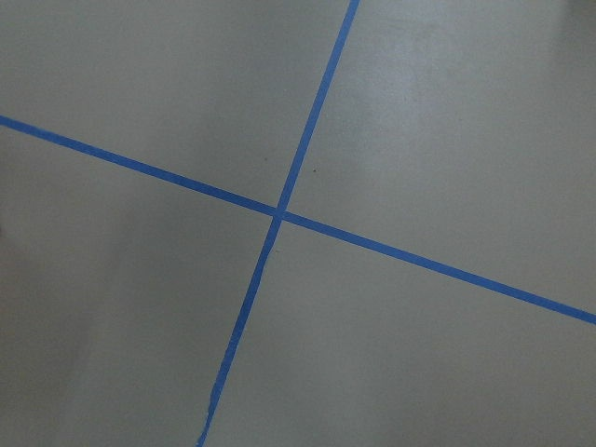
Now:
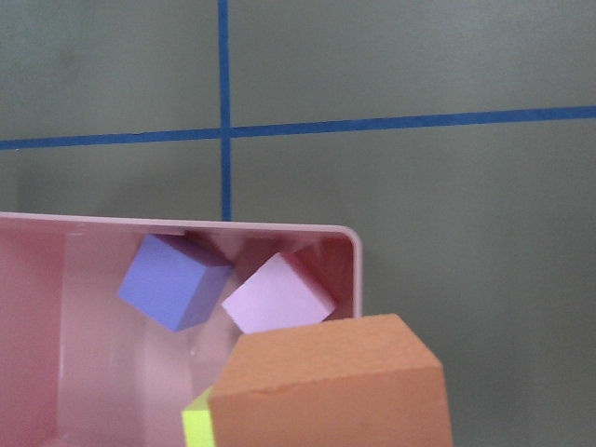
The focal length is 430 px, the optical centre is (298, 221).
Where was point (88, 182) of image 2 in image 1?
out of view
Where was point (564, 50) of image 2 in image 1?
[206, 139]
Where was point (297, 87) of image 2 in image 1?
[6, 84]
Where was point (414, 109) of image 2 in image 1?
[88, 139]
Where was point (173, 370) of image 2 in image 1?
out of view
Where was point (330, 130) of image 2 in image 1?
[17, 130]
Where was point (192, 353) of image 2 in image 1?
out of view
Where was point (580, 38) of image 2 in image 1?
[219, 135]
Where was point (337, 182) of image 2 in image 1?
[6, 173]
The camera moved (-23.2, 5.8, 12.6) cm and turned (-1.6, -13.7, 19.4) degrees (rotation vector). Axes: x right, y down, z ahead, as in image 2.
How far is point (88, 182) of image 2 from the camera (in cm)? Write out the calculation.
In image 1: out of view, so can't triangulate
Estimated depth ~ 44.9 cm
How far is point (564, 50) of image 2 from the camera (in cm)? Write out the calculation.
In image 1: (206, 139)
Lens distortion: small
Corrected for the turn = (206, 139) rotated by (1.6, 13.7, -19.4) degrees = (285, 147)
Parallax in x = 285 - 564 = -279 px
Pixels from centre = 285 - 298 = -13 px
Depth = (focal length * move right - pixels from centre * move ahead) / parallax = (430 * (-23.2) - (-13) * 12.6) / (-279) = (-9976 - (-163.8)) / (-279) = -9812.2 / (-279) = 35.2 cm
